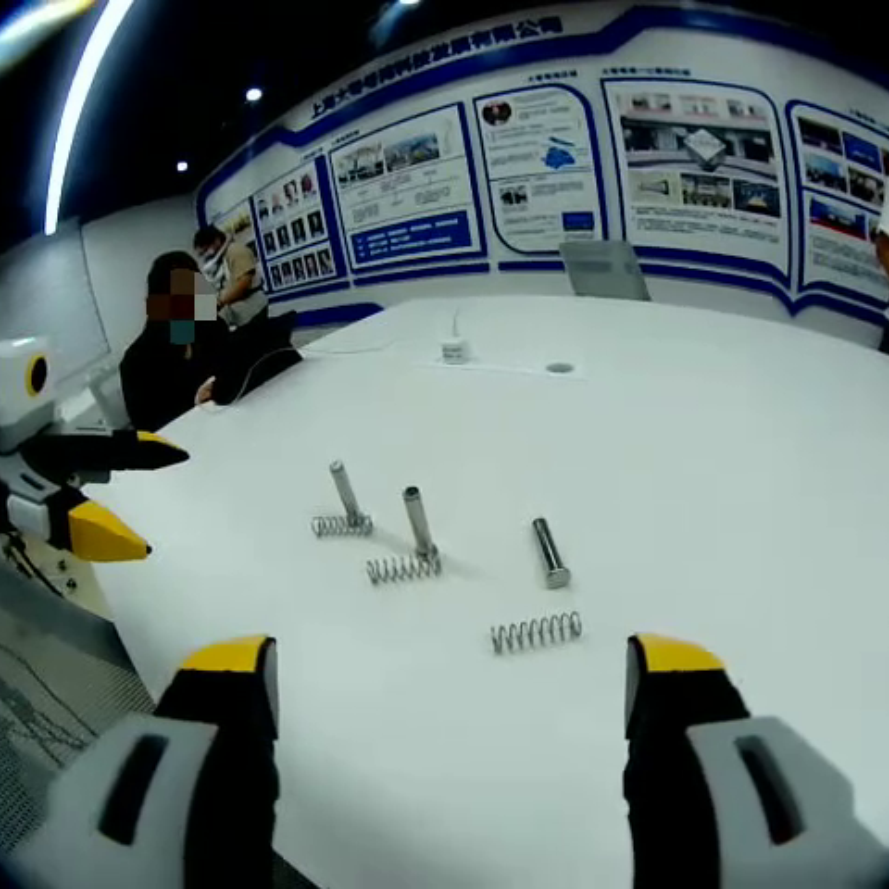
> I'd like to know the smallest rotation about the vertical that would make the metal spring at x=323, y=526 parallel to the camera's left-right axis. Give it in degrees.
Roughly 4°.
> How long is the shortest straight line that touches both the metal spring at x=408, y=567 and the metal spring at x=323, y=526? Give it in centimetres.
Roughly 4.0 centimetres.
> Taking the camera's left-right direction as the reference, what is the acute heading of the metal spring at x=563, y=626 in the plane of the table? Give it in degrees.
Roughly 2°.
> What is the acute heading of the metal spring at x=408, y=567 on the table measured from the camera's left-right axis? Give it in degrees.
Roughly 3°.
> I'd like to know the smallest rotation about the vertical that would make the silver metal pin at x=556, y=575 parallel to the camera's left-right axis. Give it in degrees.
Roughly 84°.
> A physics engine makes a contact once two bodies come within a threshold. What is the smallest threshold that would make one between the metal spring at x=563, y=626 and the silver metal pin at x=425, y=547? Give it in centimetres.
Roughly 7.8 centimetres.
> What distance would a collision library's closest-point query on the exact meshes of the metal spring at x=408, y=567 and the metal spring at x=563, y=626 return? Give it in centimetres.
Roughly 6.4 centimetres.
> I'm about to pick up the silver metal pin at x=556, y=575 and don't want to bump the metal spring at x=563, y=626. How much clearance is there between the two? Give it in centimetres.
Roughly 2.1 centimetres.
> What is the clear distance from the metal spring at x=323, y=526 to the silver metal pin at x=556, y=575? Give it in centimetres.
Roughly 12.8 centimetres.
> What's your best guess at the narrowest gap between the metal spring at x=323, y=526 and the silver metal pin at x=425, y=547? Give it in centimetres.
Roughly 5.2 centimetres.
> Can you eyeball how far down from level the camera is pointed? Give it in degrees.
Roughly 30°.
